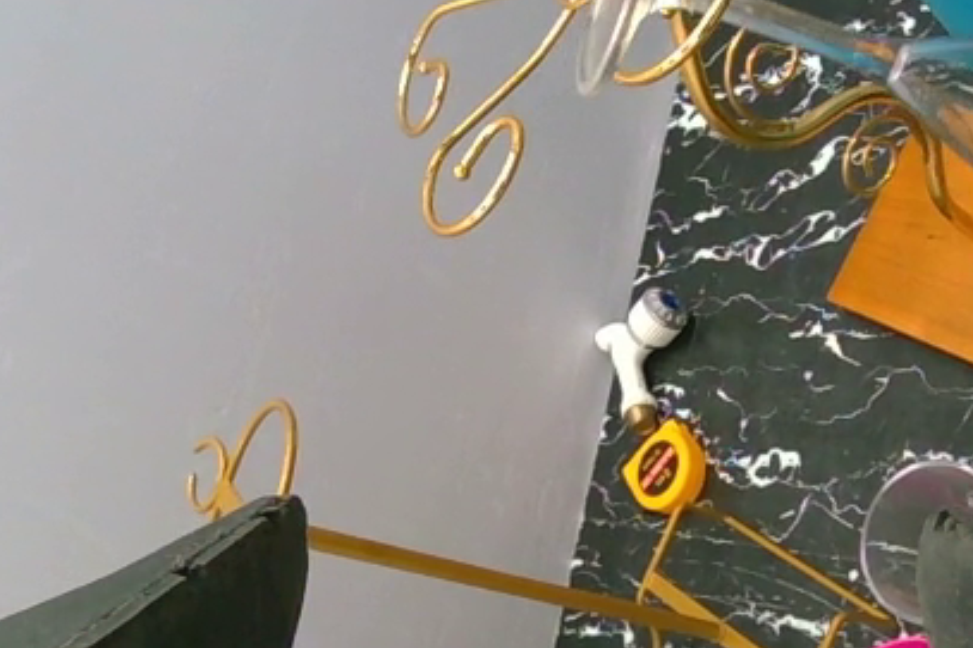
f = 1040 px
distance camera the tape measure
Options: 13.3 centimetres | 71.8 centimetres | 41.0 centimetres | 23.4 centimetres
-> 71.8 centimetres
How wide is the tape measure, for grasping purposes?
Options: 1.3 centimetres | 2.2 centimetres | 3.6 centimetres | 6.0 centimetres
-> 6.0 centimetres
